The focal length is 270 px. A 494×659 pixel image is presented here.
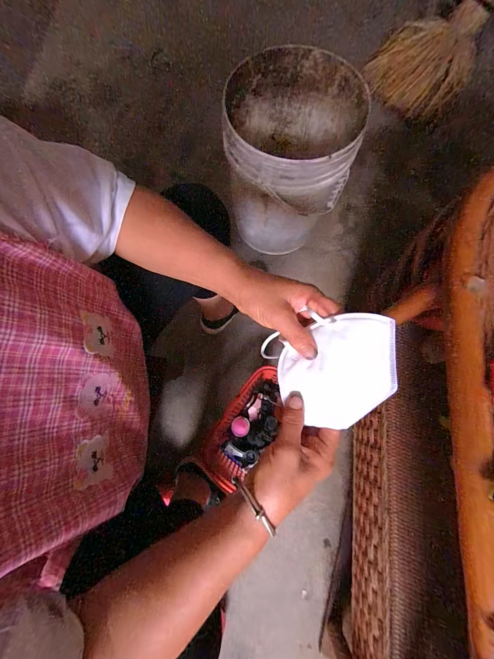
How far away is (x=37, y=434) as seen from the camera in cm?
22.4

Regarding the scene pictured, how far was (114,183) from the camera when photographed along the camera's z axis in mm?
303

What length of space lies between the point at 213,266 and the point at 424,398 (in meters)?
0.41

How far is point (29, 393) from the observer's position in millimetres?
220

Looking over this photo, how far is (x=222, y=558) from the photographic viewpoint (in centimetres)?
24.1

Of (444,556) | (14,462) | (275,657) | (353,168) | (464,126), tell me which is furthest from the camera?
(353,168)

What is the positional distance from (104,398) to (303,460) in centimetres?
21.7

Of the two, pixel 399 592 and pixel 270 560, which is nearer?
pixel 399 592

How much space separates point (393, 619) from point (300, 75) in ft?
3.37

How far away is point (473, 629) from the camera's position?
233 mm

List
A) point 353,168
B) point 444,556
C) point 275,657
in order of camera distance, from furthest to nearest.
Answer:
point 353,168, point 275,657, point 444,556

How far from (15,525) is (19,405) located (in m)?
0.09

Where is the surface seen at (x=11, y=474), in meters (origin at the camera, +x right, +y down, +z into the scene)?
(-0.178, 0.109, 0.201)

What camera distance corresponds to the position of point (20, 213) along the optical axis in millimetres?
213

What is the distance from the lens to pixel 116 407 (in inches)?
12.23

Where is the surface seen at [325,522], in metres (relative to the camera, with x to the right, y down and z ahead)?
(0.197, 0.486, 0.679)

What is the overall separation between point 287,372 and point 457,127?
0.95 meters

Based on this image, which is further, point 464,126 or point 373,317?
point 464,126

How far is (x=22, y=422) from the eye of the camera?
8.46 inches

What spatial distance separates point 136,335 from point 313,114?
69.8 cm

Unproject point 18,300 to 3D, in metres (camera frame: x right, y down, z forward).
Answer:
(-0.179, -0.022, 0.211)

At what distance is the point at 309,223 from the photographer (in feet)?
2.59
